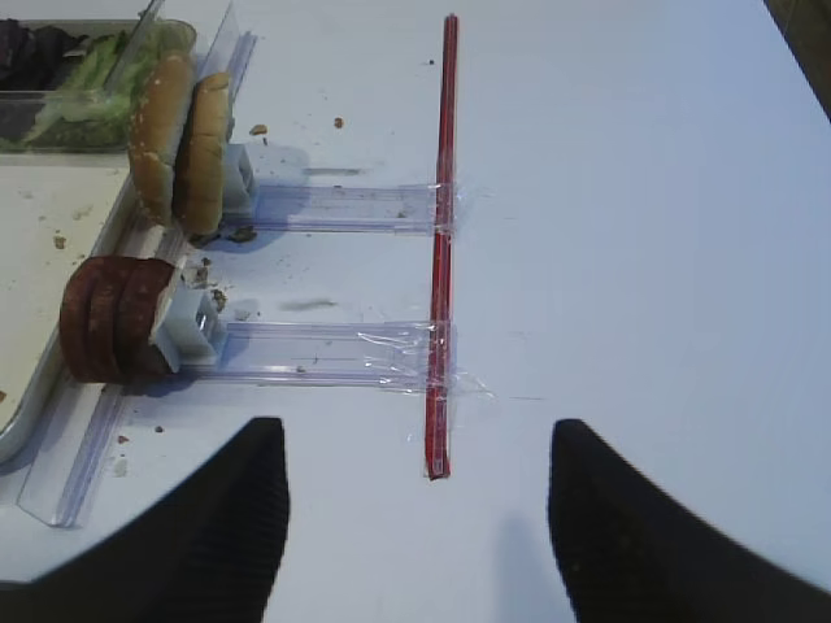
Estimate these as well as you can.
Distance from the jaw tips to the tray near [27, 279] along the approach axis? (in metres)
Around 0.252 metres.
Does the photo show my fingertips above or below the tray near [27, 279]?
Below.
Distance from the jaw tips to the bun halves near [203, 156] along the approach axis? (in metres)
Around 0.230 metres.
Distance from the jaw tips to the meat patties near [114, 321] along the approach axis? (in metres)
Around 0.165 metres.
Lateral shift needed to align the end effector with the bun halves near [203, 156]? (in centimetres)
10.9 centimetres to the left.
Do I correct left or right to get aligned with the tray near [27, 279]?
Left.
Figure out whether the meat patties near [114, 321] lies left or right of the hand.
Left.
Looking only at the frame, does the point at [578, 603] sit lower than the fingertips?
Yes.
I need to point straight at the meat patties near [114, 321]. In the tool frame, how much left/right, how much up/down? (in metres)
0.136 metres to the left / 0.044 metres down.
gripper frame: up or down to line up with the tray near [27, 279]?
Down.
